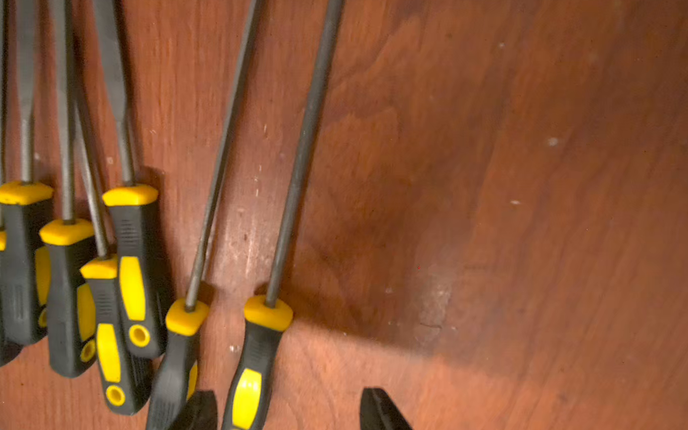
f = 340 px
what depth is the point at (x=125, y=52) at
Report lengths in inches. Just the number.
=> 4.1
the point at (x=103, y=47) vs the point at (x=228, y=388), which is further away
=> point at (x=228, y=388)
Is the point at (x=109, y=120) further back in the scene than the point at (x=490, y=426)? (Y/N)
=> N
